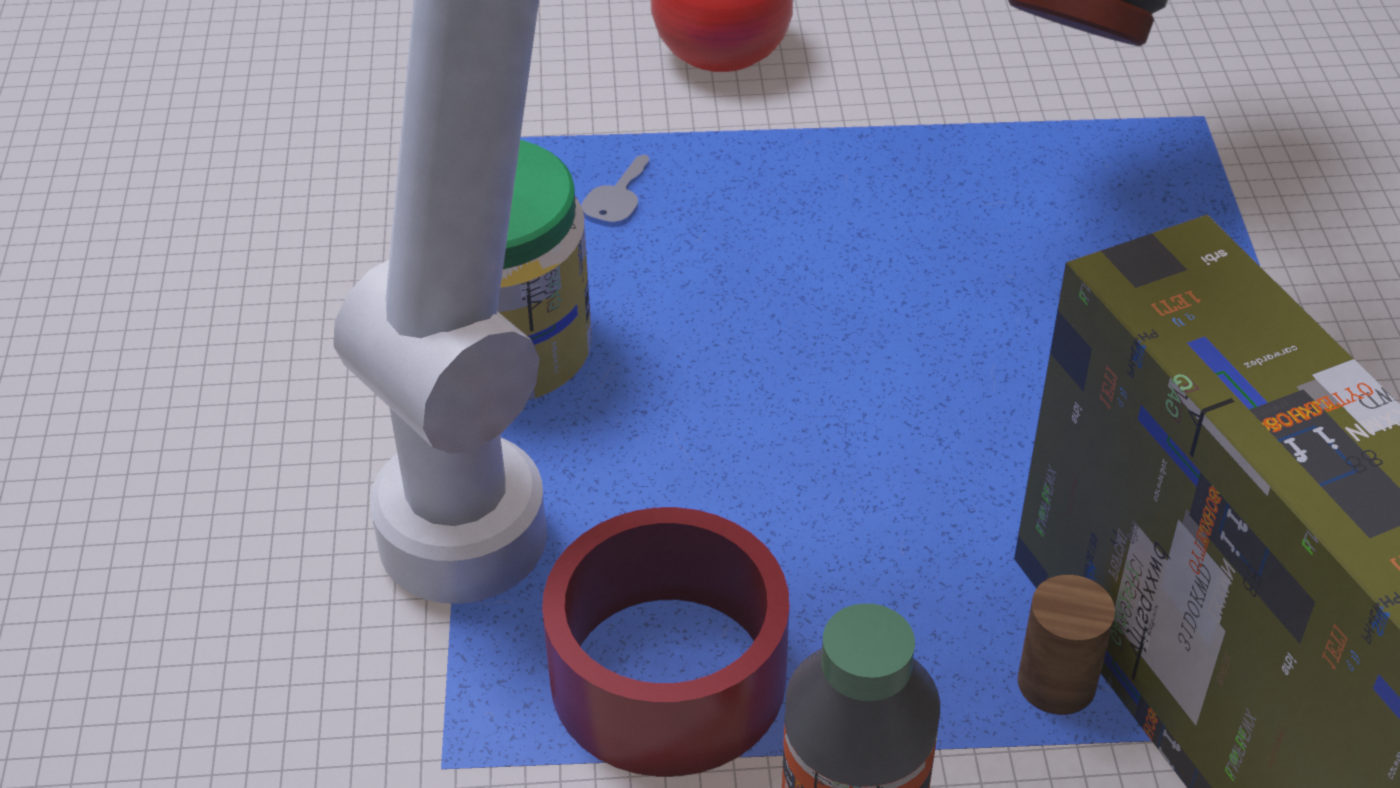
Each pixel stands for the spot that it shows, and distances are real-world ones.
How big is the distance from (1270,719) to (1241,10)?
0.545m

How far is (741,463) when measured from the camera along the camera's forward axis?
2.720ft

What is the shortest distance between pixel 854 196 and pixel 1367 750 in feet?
1.433

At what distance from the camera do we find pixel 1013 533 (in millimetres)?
801

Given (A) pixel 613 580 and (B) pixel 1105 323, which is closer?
(B) pixel 1105 323

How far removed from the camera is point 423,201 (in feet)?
2.164

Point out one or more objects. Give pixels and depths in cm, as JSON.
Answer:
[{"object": "key", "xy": [615, 198], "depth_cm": 94.9}]

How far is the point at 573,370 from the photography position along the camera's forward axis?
0.856 m

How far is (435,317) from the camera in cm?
68.5

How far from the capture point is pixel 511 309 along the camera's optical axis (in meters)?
0.807

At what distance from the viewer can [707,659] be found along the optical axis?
75.6 cm

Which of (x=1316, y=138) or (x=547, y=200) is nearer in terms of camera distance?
(x=547, y=200)

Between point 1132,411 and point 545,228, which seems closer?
point 1132,411

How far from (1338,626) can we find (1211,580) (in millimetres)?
66

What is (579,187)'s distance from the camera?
3.153ft

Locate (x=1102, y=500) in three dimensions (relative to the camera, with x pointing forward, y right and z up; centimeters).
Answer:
(70.3, 14.8, -3.9)

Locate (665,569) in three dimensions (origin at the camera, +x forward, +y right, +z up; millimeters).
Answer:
(763, -14, -70)

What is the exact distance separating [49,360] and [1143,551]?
0.500 metres
